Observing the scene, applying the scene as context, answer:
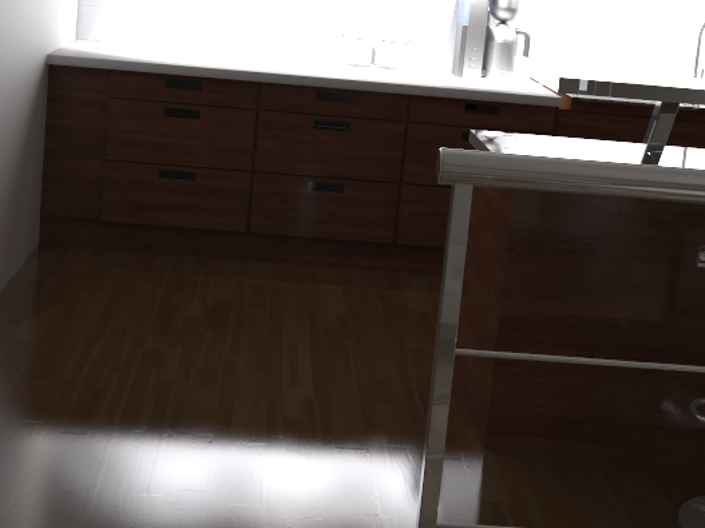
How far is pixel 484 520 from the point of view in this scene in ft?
9.76

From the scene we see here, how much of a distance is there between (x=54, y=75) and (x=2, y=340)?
1.34 m

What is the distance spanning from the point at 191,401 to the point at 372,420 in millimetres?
525

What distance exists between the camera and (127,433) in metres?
3.24

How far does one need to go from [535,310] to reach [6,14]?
6.55 ft

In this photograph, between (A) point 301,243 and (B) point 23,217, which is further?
(A) point 301,243

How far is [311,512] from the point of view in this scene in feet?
9.59

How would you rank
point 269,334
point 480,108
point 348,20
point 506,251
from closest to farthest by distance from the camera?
point 506,251
point 269,334
point 480,108
point 348,20

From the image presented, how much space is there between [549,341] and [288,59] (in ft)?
7.90

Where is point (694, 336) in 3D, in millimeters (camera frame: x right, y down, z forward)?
(945, 192, 3316)

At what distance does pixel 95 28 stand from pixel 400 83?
58.8 inches

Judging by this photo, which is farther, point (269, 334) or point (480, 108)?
point (480, 108)

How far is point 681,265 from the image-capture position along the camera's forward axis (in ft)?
10.7

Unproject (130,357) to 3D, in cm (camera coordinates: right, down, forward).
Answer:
(-70, 29, 377)

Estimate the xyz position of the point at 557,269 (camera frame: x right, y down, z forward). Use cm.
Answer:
(56, 1, 324)

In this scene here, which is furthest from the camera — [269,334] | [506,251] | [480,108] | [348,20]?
[348,20]

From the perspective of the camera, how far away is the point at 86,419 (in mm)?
3300

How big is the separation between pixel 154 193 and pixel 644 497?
2446 mm

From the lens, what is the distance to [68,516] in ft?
9.15

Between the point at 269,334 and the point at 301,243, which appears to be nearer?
the point at 269,334

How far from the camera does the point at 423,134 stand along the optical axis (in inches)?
190

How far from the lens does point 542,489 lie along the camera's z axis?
3.17m

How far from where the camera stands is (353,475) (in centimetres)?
314
